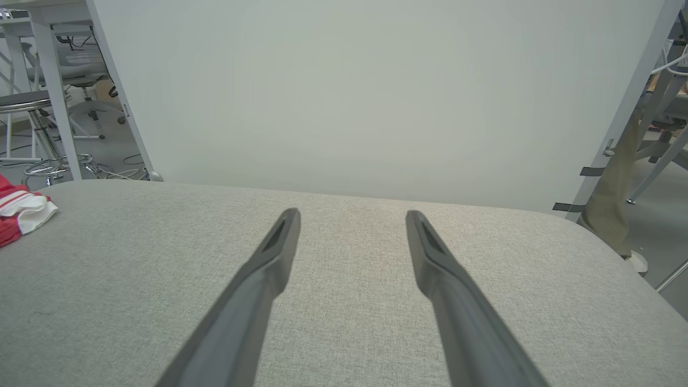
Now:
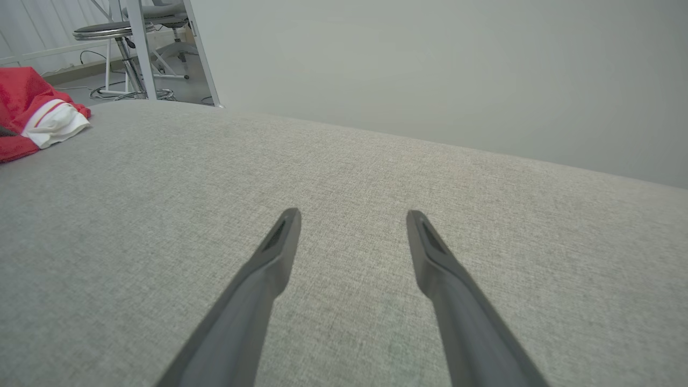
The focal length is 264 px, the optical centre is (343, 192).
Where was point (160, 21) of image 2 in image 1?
[69, 82]
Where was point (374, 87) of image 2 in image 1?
[289, 154]
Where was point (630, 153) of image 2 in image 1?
[454, 185]
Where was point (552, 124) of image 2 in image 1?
[406, 172]
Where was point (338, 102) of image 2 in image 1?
[263, 166]
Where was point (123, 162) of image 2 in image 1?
[109, 239]
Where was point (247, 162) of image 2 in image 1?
[204, 227]
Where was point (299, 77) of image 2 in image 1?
[229, 148]
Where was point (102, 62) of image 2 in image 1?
[2, 126]
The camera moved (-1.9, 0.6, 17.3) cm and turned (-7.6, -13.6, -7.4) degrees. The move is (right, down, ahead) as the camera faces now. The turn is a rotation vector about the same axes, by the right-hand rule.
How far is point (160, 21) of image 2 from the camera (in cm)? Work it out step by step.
In image 1: (69, 82)
Lens distortion: too large to triangulate
Estimated depth ~ 200.0 cm
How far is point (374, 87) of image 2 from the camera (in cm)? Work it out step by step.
In image 1: (289, 154)
Lens distortion: small
Without the rotation = (289, 154) rotated by (7.6, 13.6, 7.4) degrees = (359, 116)
Parallax in y = 116 - 87 = 29 px
Pixels from centre = 116 - 192 = -76 px
Depth = (focal length * move down - pixels from centre * move ahead) / parallax = (264 * 0.6 - (-76) * 17.3) / 29 = (158.4 - (-1314.8)) / 29 = 1473.2 / 29 = 50.8 cm
